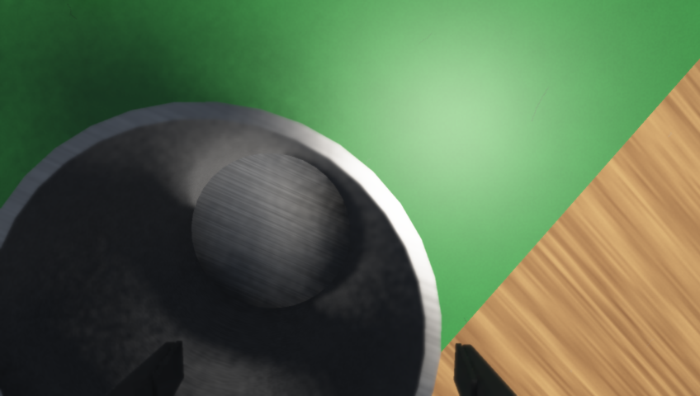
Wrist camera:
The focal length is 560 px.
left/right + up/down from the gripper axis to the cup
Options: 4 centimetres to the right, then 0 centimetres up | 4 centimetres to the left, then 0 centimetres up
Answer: 4 centimetres to the left, then 0 centimetres up
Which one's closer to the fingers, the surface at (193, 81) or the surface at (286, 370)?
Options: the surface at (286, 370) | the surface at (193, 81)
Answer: the surface at (286, 370)
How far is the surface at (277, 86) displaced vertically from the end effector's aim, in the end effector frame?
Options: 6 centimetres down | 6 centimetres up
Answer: 6 centimetres up
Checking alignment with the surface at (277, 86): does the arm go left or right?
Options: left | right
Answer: left
